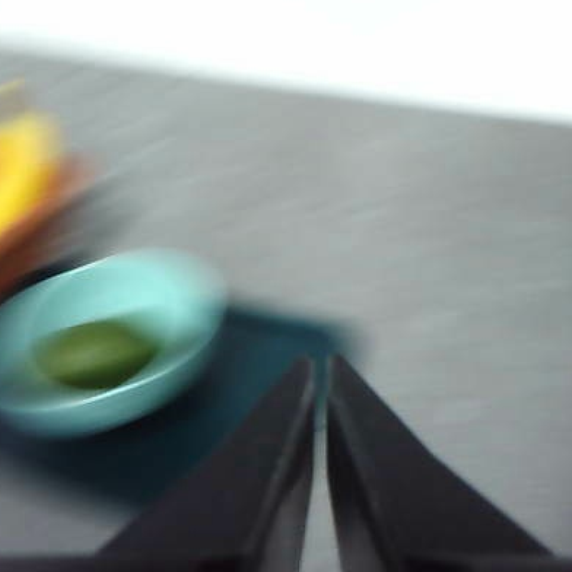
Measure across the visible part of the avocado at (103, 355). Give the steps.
True span: about 7.0 cm
Edge pixels: (35, 362), (157, 351)
Apparent span = sqrt((157 - 35)^2 + (362 - 351)^2) = 122 px
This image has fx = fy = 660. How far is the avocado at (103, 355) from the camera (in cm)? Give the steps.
Distance = focal length * true span / apparent span = 660 * 7.0 / 122 = 37.9 cm
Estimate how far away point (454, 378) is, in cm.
42.6
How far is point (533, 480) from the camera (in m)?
0.37
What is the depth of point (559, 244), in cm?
53.2
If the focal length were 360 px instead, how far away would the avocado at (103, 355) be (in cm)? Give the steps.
Distance = focal length * true span / apparent span = 360 * 7.0 / 122 = 20.7 cm
